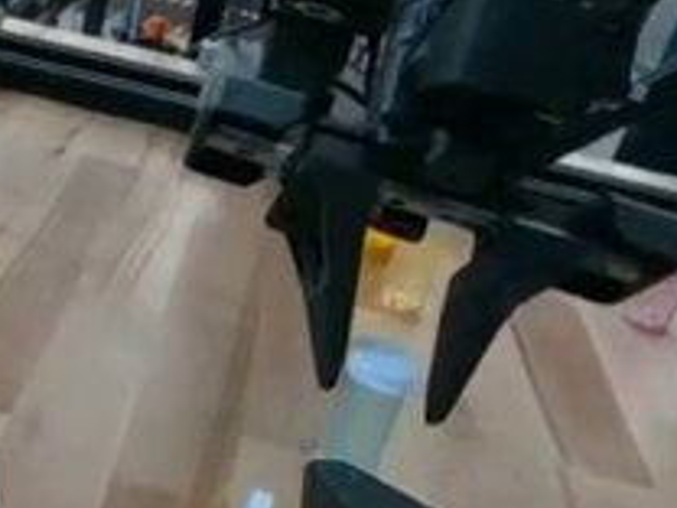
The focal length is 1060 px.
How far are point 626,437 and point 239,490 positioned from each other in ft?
0.673

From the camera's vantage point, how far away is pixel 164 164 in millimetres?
672

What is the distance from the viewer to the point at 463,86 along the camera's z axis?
1.168ft

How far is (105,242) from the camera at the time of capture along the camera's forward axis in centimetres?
54.4

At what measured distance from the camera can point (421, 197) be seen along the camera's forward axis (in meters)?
0.401

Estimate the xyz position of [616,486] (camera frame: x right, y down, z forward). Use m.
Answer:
(0.111, 0.098, 0.475)

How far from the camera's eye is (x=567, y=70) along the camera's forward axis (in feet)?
1.174

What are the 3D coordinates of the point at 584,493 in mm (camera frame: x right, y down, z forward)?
(97, 99, 464)

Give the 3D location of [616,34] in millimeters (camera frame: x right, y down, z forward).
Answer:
(81, -67, 359)

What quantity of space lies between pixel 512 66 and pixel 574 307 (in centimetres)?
31.1

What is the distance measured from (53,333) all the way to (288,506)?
0.437ft

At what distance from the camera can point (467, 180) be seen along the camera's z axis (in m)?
0.389

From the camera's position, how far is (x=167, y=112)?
2.401ft

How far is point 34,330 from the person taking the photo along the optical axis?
1.464 feet

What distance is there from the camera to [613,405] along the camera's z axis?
54.4cm
